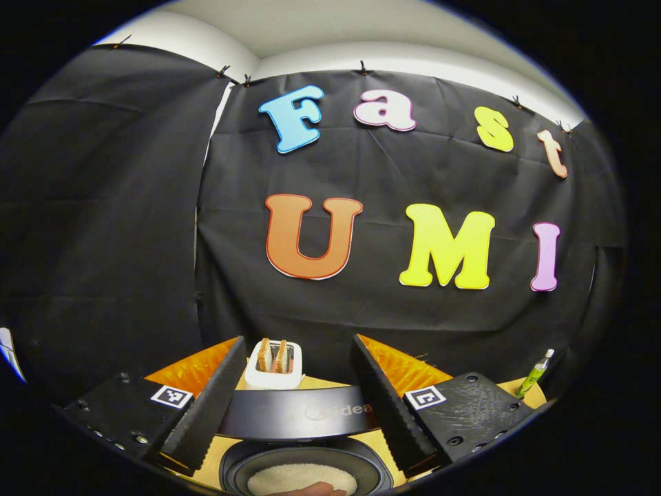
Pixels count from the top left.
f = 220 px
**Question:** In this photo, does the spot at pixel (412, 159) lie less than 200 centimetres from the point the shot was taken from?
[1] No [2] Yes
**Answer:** 2

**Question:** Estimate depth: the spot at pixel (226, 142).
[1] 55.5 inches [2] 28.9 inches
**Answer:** 2

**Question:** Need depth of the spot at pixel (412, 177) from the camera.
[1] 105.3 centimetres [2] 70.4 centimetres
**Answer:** 2

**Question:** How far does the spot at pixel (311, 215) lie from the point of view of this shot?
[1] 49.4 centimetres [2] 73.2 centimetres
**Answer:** 2

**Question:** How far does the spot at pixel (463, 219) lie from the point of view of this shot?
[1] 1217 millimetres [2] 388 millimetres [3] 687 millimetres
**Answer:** 3

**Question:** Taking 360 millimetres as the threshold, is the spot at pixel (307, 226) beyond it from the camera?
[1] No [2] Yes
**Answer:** 2

